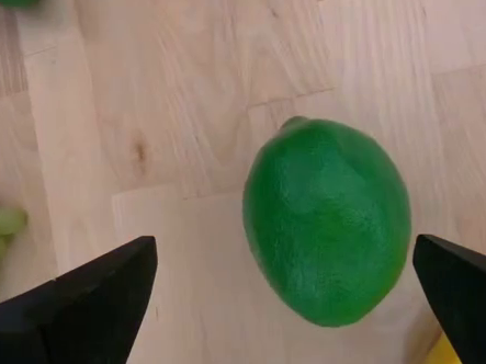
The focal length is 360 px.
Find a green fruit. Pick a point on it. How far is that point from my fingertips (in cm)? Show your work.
Where the fingertips would meet: pixel (284, 248), depth ≈ 10.9 cm
Green fruit: pixel (326, 192), depth ≈ 12.5 cm
Ahead = object depth - fingertip depth = 12.5 - 10.9 = 1.6 cm
Right of the fingertips ≈ 1.6 cm
Down from the fingertips ≈ -1.7 cm
Straight-line distance = √(ahead² + right² + down²) = √(1.6² + 1.6² + (-1.7)²) = 2.8 cm
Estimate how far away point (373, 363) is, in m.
0.18
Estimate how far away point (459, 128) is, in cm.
16.5
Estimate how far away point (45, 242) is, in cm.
22.4
